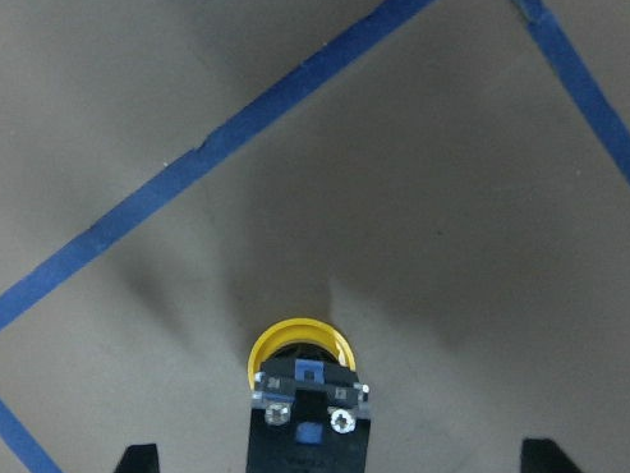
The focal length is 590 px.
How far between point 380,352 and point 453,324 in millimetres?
27

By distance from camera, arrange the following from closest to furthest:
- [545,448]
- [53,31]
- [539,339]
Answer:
[545,448] < [53,31] < [539,339]

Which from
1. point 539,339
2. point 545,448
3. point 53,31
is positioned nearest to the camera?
point 545,448

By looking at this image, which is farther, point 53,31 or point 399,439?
point 399,439

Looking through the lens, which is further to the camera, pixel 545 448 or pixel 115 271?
pixel 115 271

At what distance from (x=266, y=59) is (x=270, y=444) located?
0.117 m

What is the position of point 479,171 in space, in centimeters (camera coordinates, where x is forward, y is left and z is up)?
(19.7, -5.4, 2.1)

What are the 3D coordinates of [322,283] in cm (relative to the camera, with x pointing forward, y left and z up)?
(20.0, -0.3, -1.6)

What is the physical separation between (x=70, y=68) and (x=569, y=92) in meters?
0.161

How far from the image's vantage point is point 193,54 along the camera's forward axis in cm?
18.8

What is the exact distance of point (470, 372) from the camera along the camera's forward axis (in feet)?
0.678

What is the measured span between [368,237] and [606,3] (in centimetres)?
10.6

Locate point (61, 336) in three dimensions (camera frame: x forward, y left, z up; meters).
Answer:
(0.199, 0.087, -0.034)

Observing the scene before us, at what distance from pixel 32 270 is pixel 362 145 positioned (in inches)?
4.64

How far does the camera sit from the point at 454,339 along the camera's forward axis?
0.205 metres

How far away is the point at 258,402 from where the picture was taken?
0.164m

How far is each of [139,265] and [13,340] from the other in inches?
2.03

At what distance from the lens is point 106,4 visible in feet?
0.606

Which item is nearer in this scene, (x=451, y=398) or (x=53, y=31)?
(x=53, y=31)

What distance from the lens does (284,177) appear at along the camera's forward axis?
19.5 centimetres

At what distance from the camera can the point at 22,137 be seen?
0.189 m

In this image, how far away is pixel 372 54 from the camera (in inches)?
7.49

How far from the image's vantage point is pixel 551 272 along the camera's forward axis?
0.665ft
